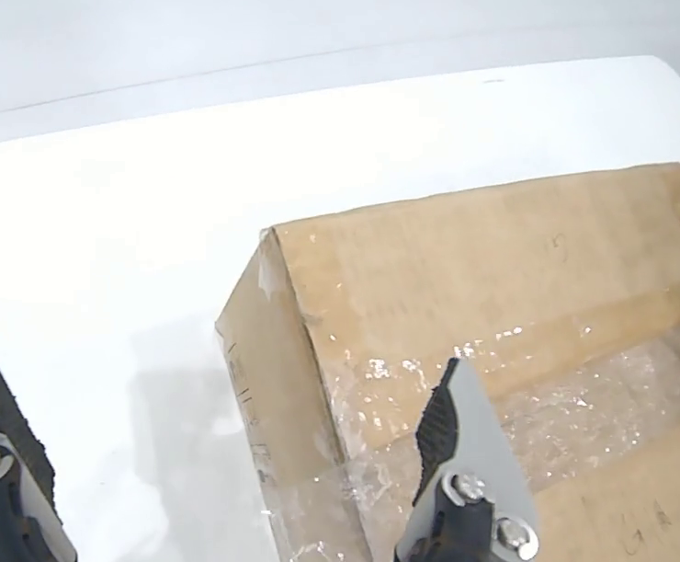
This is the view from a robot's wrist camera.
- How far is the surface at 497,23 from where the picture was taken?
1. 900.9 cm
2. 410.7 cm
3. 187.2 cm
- 3
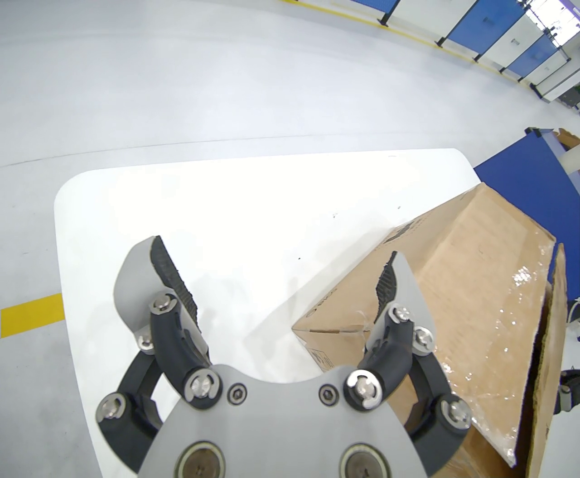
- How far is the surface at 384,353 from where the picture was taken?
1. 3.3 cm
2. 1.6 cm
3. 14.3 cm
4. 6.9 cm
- 4
